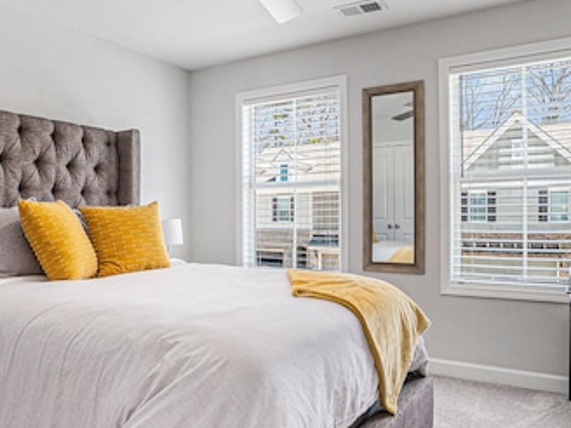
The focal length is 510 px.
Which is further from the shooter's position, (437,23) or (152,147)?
(152,147)

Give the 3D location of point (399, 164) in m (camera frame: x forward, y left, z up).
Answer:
(3.75, -0.79, 0.35)

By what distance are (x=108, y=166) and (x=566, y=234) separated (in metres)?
3.02

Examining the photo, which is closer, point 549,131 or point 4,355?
point 4,355

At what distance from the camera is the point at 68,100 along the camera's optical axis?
3.47 meters

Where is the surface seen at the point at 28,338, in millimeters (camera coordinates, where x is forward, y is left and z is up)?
(1628, 854, -412)

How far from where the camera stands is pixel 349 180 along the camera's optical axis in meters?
3.92

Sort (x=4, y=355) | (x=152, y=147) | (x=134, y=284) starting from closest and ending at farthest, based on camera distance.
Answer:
(x=4, y=355), (x=134, y=284), (x=152, y=147)

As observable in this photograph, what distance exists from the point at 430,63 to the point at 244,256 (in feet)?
6.86

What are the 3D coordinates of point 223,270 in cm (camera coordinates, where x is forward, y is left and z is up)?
(277, 35, -31)

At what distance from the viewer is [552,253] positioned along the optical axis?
10.9 feet

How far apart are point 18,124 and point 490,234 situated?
3.06 meters

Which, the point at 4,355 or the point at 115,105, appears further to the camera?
the point at 115,105

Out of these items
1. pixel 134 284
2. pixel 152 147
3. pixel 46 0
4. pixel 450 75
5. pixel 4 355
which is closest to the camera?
pixel 4 355

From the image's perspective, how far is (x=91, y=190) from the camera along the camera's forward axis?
3.46 metres

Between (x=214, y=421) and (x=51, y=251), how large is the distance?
155cm

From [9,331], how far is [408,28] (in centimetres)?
320

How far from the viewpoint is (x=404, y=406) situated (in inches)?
84.8

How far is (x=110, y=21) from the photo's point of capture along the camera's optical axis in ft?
11.2

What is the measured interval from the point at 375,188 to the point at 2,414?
9.36ft

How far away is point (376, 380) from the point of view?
1908mm

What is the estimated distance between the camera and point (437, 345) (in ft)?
11.9

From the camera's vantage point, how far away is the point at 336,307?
1.86 meters
